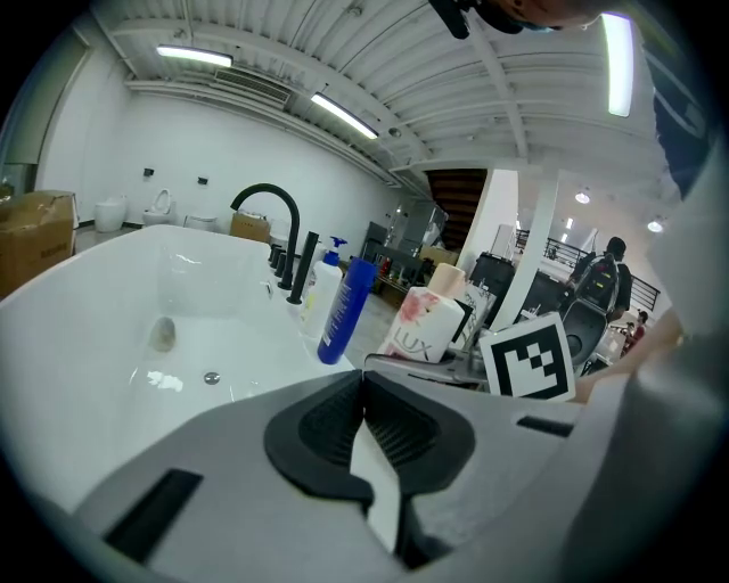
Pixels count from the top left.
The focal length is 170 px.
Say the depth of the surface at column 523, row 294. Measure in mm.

Around 1506 mm.

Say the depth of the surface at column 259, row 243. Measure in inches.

Depth: 39.5 in.

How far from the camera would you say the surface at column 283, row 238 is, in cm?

It's roughly 294.5 cm from the lens.

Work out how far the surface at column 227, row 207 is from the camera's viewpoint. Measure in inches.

The camera is 98.7 in from the surface at column 227, row 207.

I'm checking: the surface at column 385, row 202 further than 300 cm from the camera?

Yes

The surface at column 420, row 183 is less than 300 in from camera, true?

Yes

